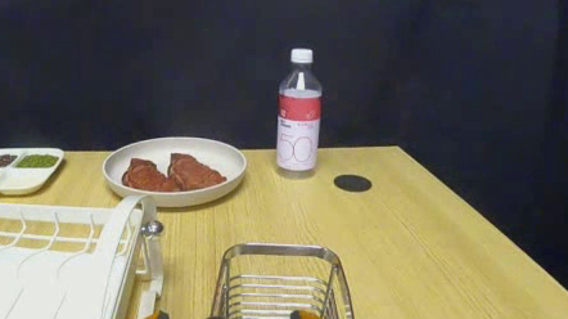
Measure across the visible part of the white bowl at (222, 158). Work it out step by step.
Real size ≈ 18.9 cm
Opposite edges: (103, 172), (244, 172)
Size in the image = 244 - 103 = 141 px
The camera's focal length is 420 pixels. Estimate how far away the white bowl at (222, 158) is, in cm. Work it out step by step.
Depth = focal length * real size / size in the image = 420 * 18.9 / 141 = 56.3 cm
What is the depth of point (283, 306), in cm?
29.1
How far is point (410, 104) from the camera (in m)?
0.717
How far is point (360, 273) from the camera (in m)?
0.340
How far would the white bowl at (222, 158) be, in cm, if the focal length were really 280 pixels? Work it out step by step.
Depth = focal length * real size / size in the image = 280 * 18.9 / 141 = 37.5 cm
